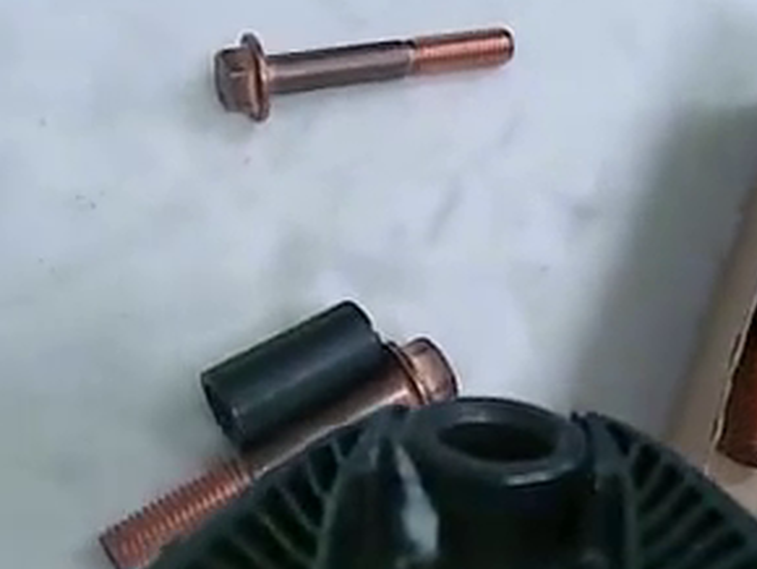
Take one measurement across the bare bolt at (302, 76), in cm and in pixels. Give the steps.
Physical size ~ 6.1 cm
Opposite edges: (215, 79), (463, 71)
Apparent size = sqrt((463 - 215)**2 + (79 - 71)**2) = 248 px
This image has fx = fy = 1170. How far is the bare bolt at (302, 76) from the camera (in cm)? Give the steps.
Distance = focal length * physical size / apparent size = 1170 * 6.1 / 248 = 28.8 cm
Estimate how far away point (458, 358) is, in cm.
25.7
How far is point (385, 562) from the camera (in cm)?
12.0
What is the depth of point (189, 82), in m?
0.282
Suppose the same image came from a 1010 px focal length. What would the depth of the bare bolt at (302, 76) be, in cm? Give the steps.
Distance = focal length * physical size / apparent size = 1010 * 6.1 / 248 = 24.8 cm
